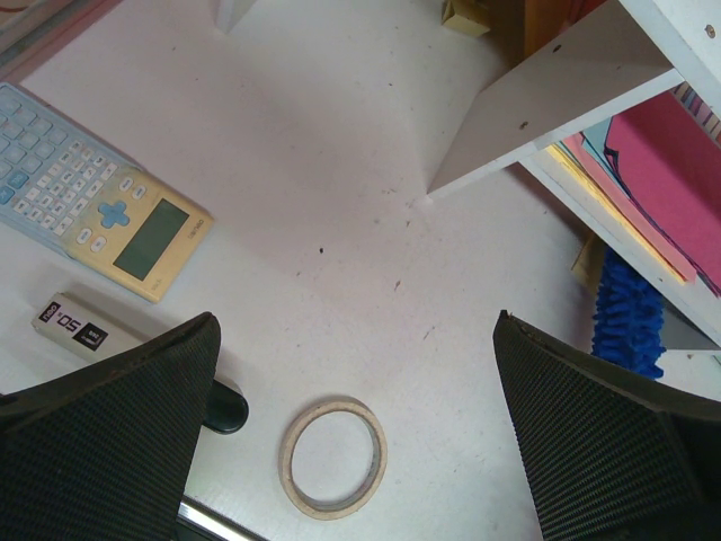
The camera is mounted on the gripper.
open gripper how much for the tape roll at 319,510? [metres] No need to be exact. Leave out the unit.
0.09
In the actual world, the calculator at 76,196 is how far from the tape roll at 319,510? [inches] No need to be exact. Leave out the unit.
12
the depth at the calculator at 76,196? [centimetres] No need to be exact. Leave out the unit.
30
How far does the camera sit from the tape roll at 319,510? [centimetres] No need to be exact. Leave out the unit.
35
